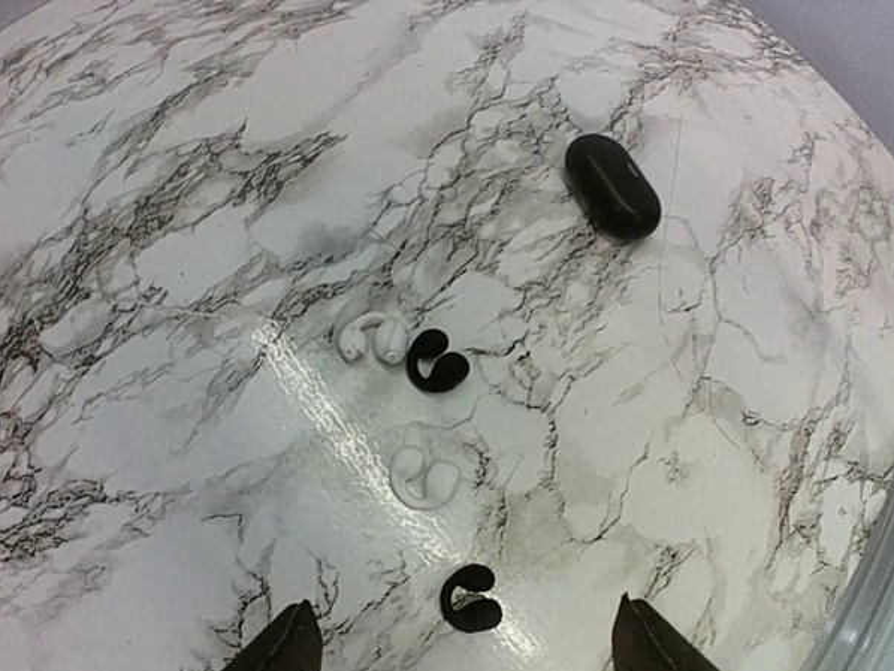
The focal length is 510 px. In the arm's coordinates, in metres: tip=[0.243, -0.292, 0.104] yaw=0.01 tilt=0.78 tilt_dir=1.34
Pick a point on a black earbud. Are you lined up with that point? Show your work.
Black earbud: at (480, 613)
Where the gripper would land if lowered vertically: (411, 585)
Error right in the picture ~ 0.025 m
Error up in the picture ~ -0.010 m
Picture right, in the arm's axes = (cos(yaw), sin(yaw)) = (cos(0.01), sin(0.01)) = (1.000, 0.010)
Picture up, in the arm's axes = (-sin(yaw), cos(yaw)) = (-0.010, 1.000)
Move = error right * picture right + error up * picture up = 0.025 * (1.000, 0.010) + (-0.010) * (-0.010, 1.000) = (0.025, -0.010) m
Target = tip + move = (0.243, -0.292) + (0.025, -0.010) = (0.268, -0.302) m
Length of the move = sqrt(0.025**2 + (-0.010)**2) = 0.027 m
Lined up (within 0.02 m)? 0.027 >= 0.02, so no
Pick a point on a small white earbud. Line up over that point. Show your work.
Small white earbud: at (390, 336)
Where the gripper would land if lowered vertically: (411, 585)
Error right in the picture ~ -0.011 m
Error up in the picture ~ 0.100 m
Picture right, in the arm's axes = (cos(yaw), sin(yaw)) = (cos(0.01), sin(0.01)) = (1.000, 0.010)
Picture up, in the arm's axes = (-sin(yaw), cos(yaw)) = (-0.010, 1.000)
Move = error right * picture right + error up * picture up = -0.011 * (1.000, 0.010) + 0.100 * (-0.010, 1.000) = (-0.012, 0.100) m
Target = tip + move = (0.243, -0.292) + (-0.012, 0.100) = (0.231, -0.192) m
Length of the move = sqrt((-0.012)**2 + 0.100**2) = 0.101 m
Lined up to begin with (within 0.02 m)? 0.101 >= 0.02, so no
